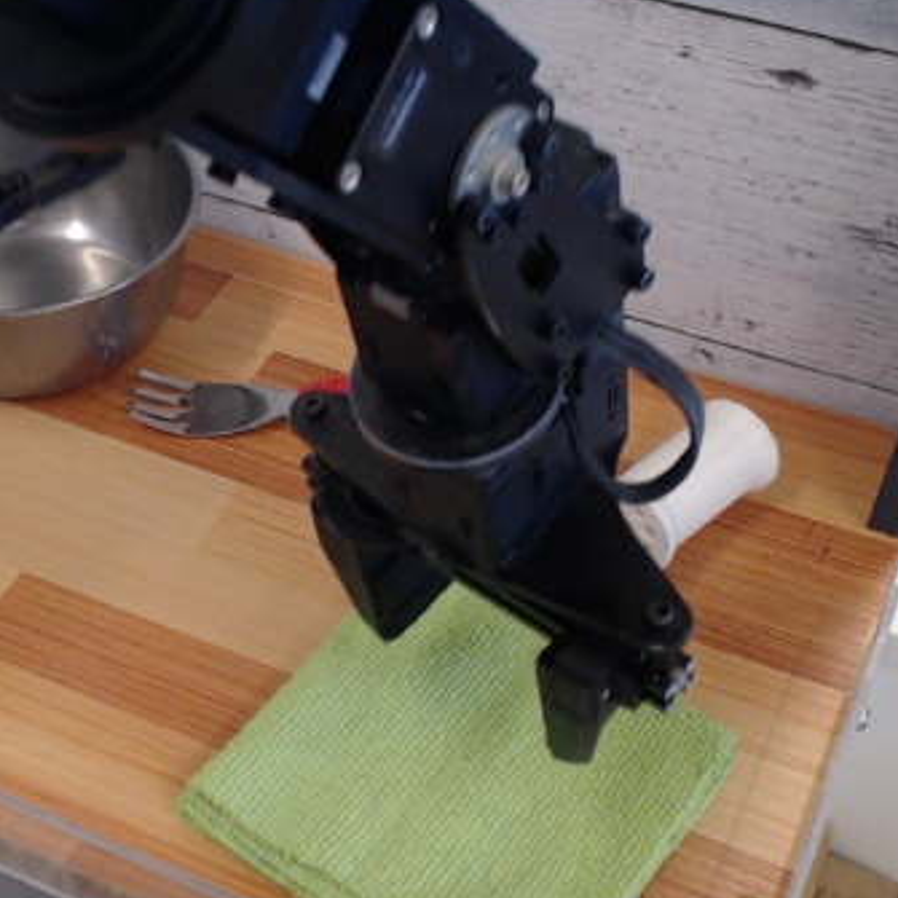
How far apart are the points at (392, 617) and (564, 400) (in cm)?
10.1
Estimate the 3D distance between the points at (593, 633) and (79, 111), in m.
0.182
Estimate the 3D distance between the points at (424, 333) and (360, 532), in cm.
9.7
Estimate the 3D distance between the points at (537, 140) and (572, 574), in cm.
11.0
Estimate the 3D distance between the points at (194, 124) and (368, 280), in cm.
7.5
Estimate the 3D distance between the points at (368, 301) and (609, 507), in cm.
8.2
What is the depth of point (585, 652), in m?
0.331
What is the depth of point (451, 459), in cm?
29.1
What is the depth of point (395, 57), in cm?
21.5
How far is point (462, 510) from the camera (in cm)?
31.4
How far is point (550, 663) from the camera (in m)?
0.335
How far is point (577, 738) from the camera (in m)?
0.353
